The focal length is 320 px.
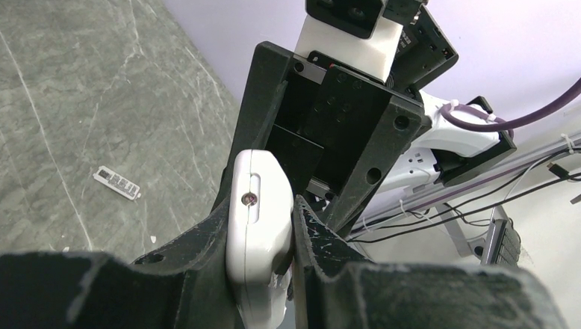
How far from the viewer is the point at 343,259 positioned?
78 mm

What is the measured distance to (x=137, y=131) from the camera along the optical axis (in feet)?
1.590

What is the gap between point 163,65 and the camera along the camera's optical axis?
0.610m

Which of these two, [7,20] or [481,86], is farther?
[481,86]

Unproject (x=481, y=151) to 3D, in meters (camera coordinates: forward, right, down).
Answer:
(0.451, 0.265, -0.018)

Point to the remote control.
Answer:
(258, 242)

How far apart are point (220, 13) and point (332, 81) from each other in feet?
2.108

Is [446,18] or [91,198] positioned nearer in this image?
[91,198]

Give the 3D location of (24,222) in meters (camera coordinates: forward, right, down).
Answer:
(0.314, -0.268, 0.058)

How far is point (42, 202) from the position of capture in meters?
0.336

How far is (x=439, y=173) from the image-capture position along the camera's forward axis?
19.69 inches

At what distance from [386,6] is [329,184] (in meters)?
0.103

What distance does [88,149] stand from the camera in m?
0.405

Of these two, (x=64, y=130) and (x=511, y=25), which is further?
(x=511, y=25)

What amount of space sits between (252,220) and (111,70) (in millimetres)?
510

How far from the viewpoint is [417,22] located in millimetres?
226

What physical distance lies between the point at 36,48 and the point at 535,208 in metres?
1.162

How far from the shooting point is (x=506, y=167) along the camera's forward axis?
0.710m
